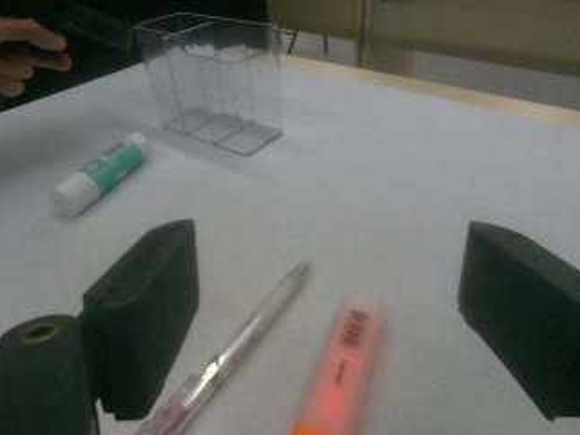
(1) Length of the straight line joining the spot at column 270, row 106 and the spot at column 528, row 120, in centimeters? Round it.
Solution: Roughly 27 cm
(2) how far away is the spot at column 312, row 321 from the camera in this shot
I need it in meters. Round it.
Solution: Roughly 0.22 m
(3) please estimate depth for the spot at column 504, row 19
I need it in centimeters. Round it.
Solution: Roughly 144 cm
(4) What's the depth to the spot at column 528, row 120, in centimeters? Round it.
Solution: Roughly 40 cm
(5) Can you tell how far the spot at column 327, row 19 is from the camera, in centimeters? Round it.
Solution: Roughly 182 cm
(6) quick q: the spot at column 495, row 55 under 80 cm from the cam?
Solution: No
